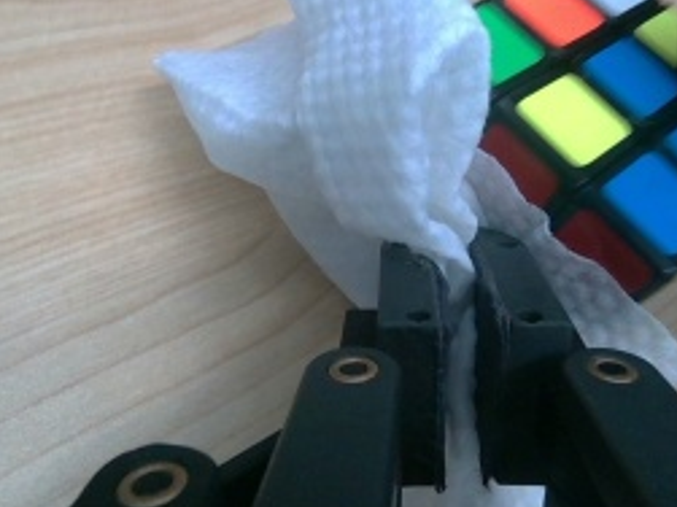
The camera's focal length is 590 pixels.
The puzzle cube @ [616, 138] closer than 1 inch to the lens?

No

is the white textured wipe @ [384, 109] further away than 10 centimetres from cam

No

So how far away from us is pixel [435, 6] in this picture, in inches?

About 2.9 inches

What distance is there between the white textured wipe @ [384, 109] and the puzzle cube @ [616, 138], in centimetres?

About 4.3 centimetres

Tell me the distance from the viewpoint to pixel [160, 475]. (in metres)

About 0.060 metres

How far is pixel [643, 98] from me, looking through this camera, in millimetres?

About 94 millimetres

